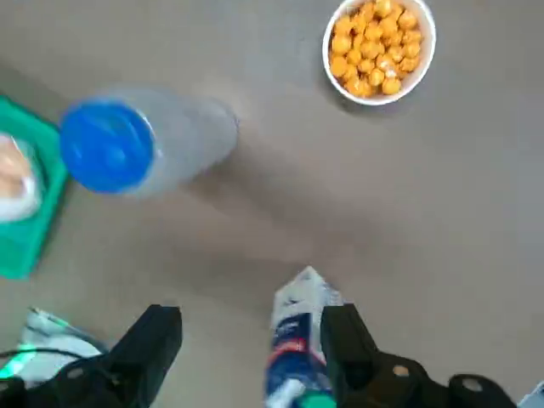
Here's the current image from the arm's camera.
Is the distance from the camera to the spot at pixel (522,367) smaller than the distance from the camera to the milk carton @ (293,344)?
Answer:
No
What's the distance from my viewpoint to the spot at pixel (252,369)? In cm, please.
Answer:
56.1
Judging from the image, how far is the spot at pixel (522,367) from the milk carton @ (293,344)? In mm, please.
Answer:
422
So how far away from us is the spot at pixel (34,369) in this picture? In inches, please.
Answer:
22.9
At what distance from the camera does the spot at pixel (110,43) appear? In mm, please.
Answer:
434
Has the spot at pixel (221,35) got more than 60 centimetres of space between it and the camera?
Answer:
No
